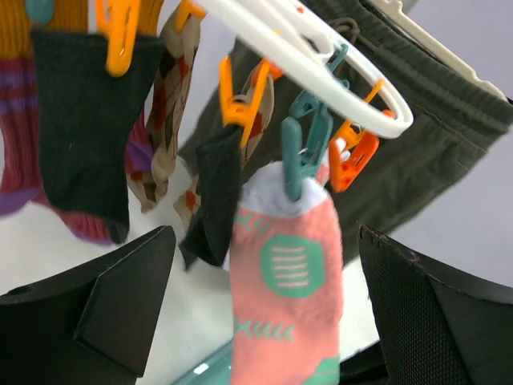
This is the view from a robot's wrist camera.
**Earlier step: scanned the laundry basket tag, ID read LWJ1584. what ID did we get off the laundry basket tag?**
The laundry basket tag ID was LWJ1584.

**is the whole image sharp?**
No, somewhat soft and blurry

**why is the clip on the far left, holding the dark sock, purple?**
It isn't purple, the clip holding that dark sock is orange.

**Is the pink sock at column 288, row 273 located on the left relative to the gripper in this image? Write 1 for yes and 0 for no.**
0

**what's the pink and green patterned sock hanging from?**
It's hanging from a teal clip under the white plastic hanger.

